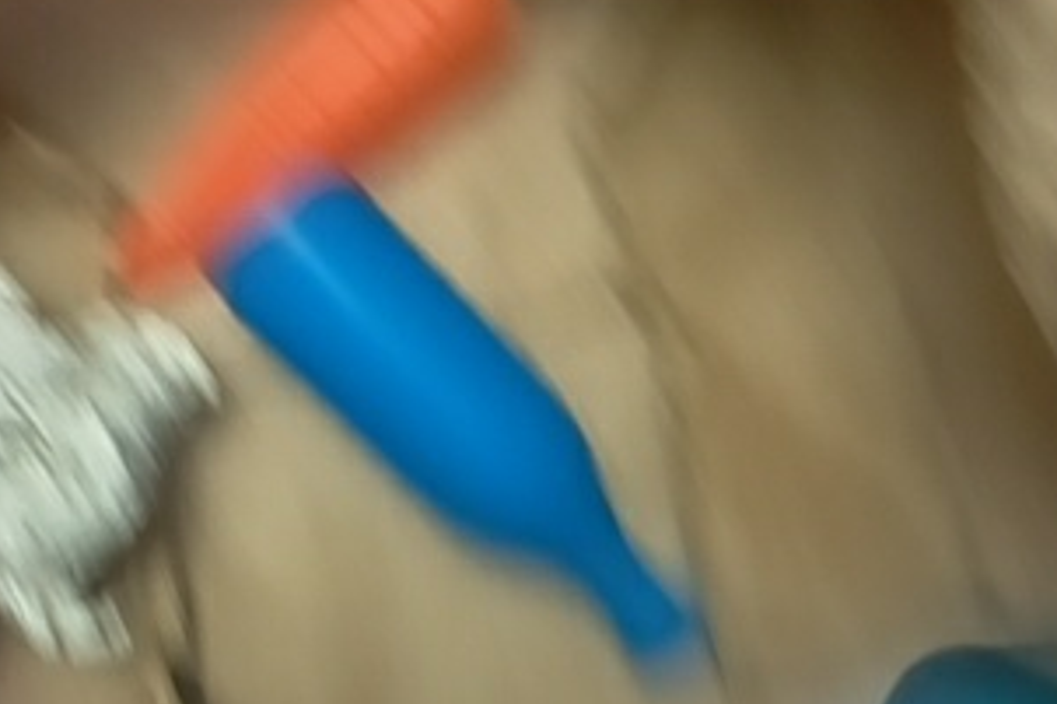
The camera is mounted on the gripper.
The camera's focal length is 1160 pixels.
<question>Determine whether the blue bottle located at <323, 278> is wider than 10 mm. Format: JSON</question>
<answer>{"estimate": true}</answer>
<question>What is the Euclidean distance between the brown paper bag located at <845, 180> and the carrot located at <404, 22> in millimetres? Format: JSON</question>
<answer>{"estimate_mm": 96}</answer>
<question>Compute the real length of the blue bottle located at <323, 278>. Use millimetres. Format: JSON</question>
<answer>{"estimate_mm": 119}</answer>
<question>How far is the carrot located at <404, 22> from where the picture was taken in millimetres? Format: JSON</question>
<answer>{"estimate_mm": 222}</answer>
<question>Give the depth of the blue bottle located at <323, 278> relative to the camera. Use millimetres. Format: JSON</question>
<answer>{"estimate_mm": 208}</answer>
